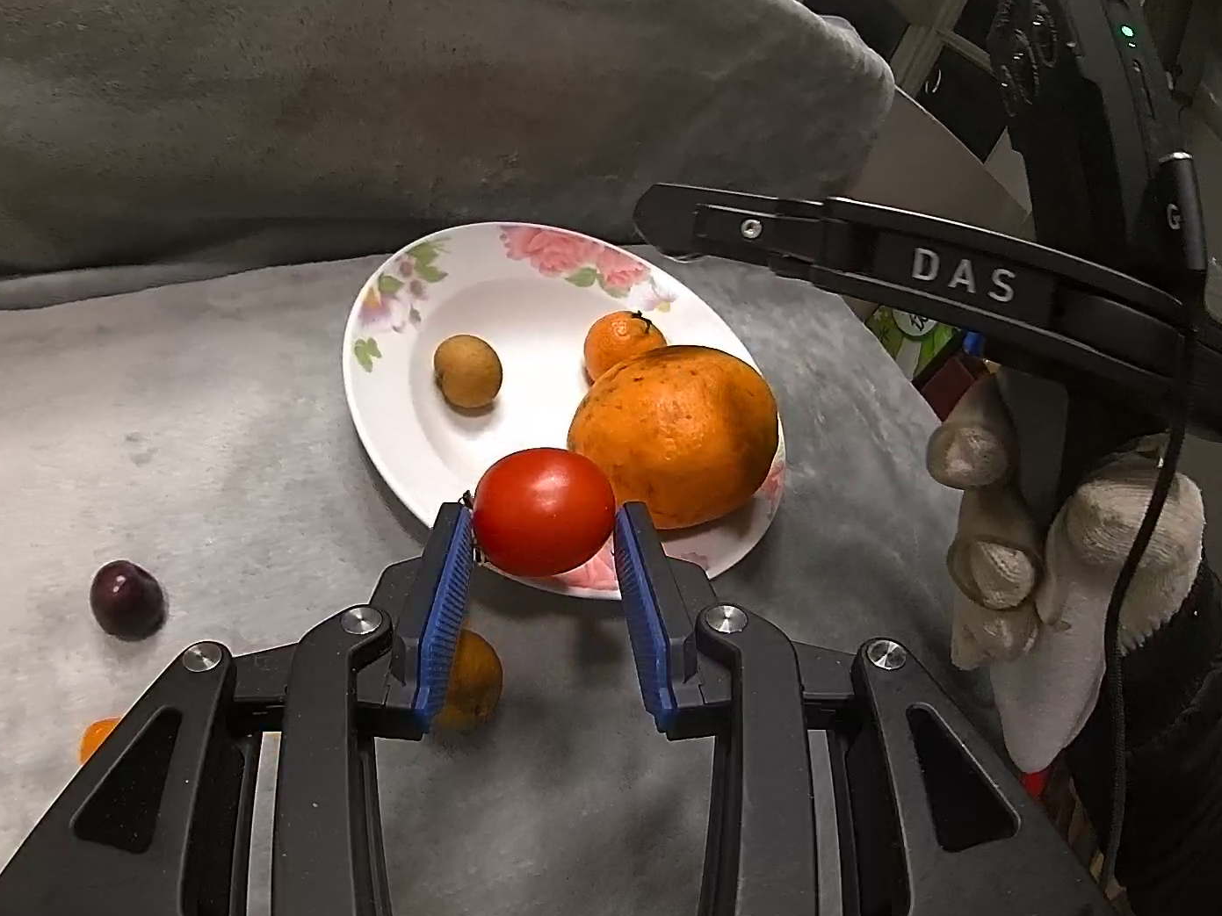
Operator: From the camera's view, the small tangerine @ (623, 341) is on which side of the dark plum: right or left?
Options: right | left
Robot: right
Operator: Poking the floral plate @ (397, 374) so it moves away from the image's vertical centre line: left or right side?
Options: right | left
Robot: right
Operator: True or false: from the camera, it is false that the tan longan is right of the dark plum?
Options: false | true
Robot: false
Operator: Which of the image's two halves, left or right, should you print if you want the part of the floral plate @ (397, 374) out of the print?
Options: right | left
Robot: right
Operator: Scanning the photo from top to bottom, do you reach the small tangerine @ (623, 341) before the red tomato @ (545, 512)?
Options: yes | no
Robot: yes
